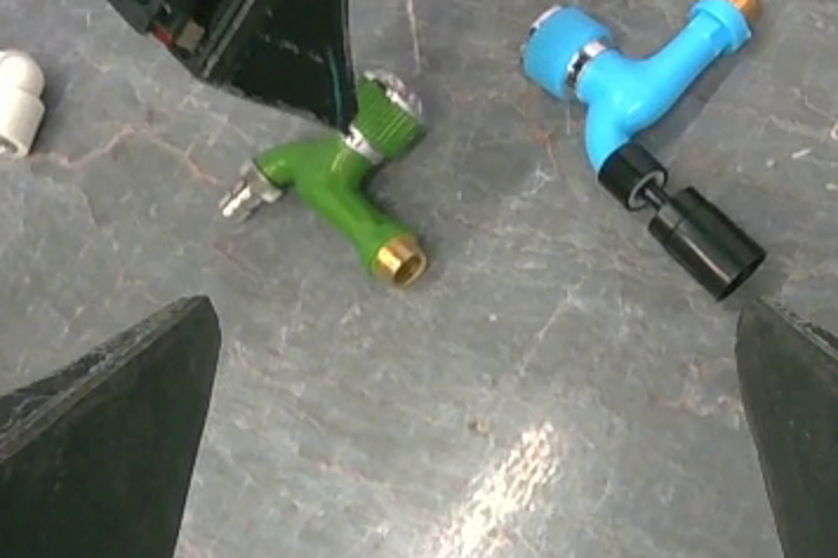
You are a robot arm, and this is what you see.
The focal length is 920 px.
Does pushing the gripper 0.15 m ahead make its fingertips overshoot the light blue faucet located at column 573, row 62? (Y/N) N
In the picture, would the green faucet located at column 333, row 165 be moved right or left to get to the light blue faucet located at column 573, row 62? right
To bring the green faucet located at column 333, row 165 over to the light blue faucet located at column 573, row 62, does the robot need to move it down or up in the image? up
